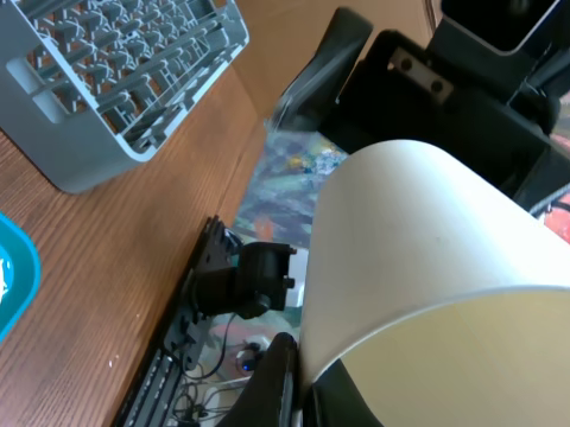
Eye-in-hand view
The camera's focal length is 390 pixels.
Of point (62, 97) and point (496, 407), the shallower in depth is point (496, 407).
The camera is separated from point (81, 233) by 43.6 cm.
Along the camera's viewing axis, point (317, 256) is 9.5 cm out.
